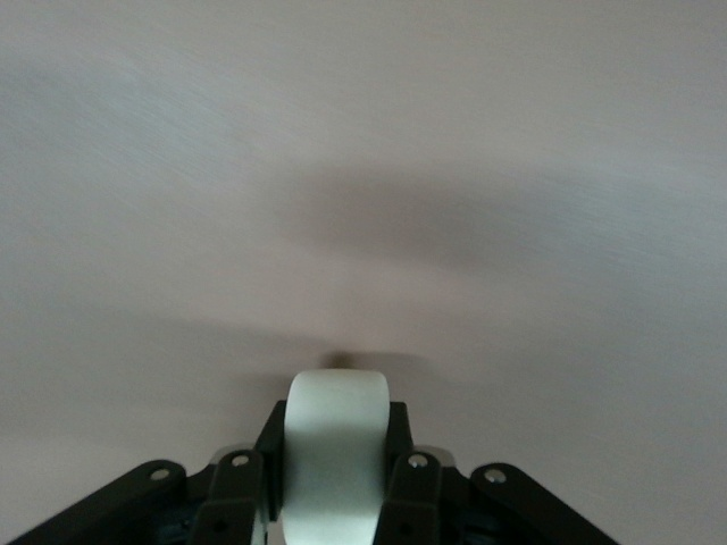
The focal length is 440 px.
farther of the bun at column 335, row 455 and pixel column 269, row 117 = pixel column 269, row 117
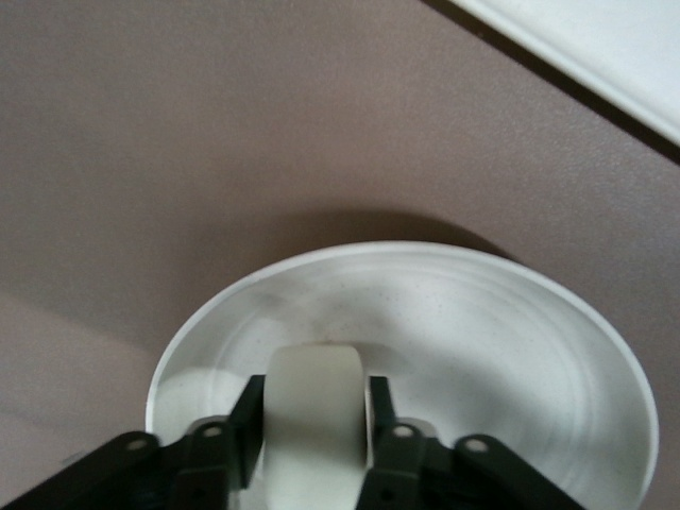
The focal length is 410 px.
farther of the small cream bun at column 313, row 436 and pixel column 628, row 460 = pixel column 628, row 460
